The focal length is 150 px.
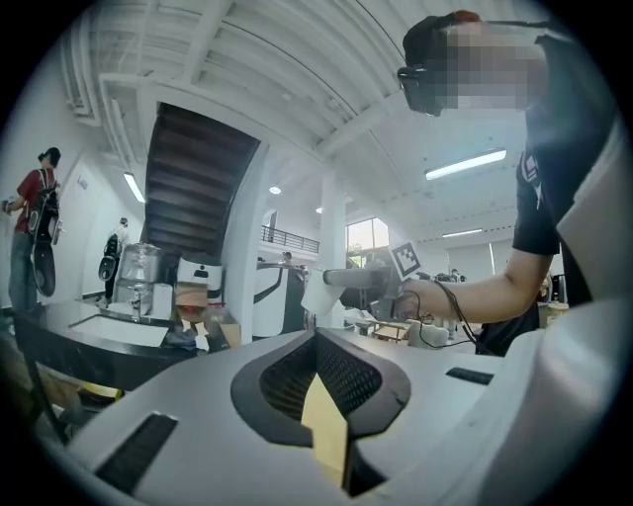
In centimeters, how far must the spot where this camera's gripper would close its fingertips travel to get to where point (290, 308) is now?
165.9

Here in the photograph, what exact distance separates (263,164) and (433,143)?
6.990 feet

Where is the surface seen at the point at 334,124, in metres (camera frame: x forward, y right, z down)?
(1.374, 0.216, -1.472)

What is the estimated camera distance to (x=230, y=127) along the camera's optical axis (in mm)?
1216

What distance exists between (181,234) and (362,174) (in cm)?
310.9

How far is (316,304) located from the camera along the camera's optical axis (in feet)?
0.829

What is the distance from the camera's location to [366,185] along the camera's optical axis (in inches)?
96.53

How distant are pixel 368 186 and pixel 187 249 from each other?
132.03 inches

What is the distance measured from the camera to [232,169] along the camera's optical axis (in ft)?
5.424

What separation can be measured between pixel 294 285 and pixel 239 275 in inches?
25.84

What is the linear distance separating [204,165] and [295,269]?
1776 millimetres

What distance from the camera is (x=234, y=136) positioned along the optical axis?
132.2 centimetres

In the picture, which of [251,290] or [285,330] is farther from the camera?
[285,330]

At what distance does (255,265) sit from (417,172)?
264.2 cm

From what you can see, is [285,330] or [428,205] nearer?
[285,330]

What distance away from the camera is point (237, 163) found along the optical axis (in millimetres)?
1616

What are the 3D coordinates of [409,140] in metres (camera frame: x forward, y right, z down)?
(1.430, 1.185, -1.423)

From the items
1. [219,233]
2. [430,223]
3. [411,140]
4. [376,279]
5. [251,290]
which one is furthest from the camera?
[430,223]

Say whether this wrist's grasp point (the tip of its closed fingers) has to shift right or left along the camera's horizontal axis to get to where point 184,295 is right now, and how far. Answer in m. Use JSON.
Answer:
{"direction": "left", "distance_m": 1.251}

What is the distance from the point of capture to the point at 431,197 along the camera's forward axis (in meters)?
1.936

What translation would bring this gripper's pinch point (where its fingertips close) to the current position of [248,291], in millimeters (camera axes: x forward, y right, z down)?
(1061, -568, 262)

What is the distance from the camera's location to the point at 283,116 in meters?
1.276

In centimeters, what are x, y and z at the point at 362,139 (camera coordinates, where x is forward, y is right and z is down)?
(156.1, 58.5, -142.7)

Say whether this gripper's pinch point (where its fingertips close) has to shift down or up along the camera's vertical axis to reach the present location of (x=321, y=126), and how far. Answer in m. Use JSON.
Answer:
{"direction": "up", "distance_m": 1.522}

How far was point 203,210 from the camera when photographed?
6.063 ft

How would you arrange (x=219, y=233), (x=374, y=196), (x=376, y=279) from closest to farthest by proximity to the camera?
(x=376, y=279), (x=219, y=233), (x=374, y=196)
